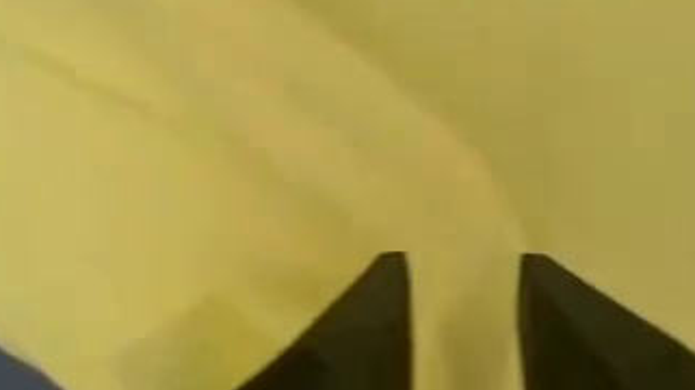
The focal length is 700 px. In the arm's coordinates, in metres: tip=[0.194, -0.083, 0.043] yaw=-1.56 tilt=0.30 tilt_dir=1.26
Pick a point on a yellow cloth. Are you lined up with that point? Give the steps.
Yellow cloth: at (453, 209)
Spot straight below the gripper: (500, 187)
Gap right in the image ≈ -0.010 m
Gap up in the image ≈ -0.006 m
Image right, in the arm's axes = (cos(yaw), sin(yaw)) = (cos(-1.56), sin(-1.56)) = (0.011, -1.000)
Image up, in the arm's axes = (-sin(yaw), cos(yaw)) = (1.000, 0.011)
Move = gap right × image right + gap up × image up = -0.010 × (0.011, -1.000) + (-0.006) × (1.000, 0.011) = (-0.006, 0.010) m
New position = tip + move = (0.194, -0.083) + (-0.006, 0.010) = (0.188, -0.073) m
Length of the move = √((-0.006)² + 0.010²) = 0.012 m
Lined up (within 0.02 m)? 0.012 < 0.02, so yes
